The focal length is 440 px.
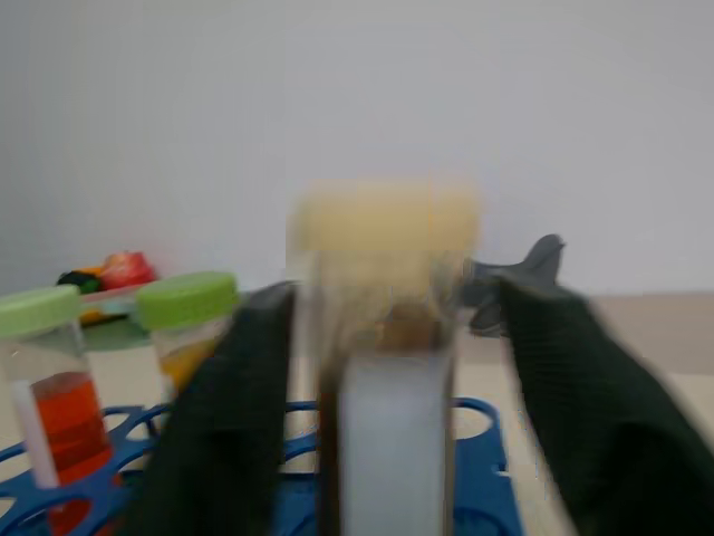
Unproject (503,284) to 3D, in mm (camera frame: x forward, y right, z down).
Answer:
(92, 32, 4)

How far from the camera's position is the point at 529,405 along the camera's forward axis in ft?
0.28

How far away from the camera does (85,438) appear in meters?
0.17

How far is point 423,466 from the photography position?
0.284 ft

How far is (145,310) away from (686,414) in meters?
0.14

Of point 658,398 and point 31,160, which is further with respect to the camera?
point 31,160

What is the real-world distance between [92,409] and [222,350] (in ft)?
0.45

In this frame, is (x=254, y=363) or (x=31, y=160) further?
(x=31, y=160)

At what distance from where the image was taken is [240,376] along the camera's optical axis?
68 millimetres

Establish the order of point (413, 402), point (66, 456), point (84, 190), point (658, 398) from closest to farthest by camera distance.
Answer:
point (658, 398), point (413, 402), point (66, 456), point (84, 190)

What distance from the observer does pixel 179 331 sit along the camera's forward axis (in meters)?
0.15

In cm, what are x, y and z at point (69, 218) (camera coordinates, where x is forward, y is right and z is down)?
(79.6, -50.7, -8.8)

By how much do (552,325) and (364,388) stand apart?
0.04 meters

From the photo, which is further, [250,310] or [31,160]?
[31,160]

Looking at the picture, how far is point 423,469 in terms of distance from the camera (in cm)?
8.7

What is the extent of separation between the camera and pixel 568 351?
7.0 centimetres

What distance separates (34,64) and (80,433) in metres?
0.87

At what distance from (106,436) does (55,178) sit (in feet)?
2.57

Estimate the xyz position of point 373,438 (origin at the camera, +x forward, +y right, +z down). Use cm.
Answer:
(8.6, 0.5, 3.3)

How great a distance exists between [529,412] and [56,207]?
0.93 m

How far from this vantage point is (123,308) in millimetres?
640

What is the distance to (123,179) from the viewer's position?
753 mm

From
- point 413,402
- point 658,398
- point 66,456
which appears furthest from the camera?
point 66,456
